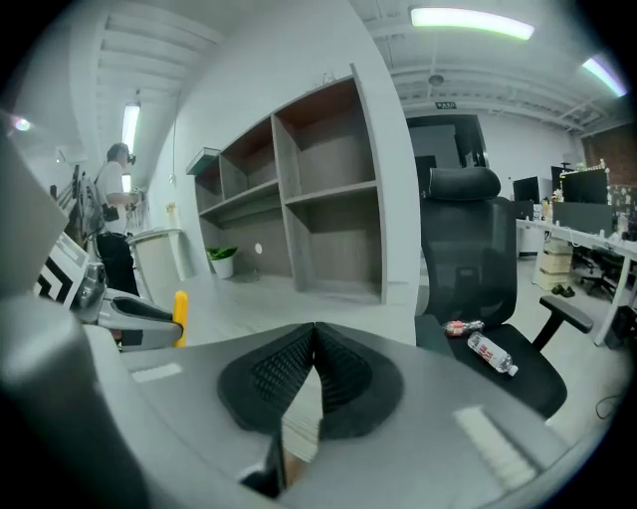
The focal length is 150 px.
which nearer the point at (267, 194) or the point at (209, 311): point at (209, 311)
the point at (199, 253) or the point at (410, 316) in front: point at (410, 316)
front-most of the point at (391, 124), the point at (287, 381): point at (287, 381)
the point at (400, 163) observed depth (cm): 34.6
real distance the point at (391, 124) to the point at (199, 253) (cm): 146.1
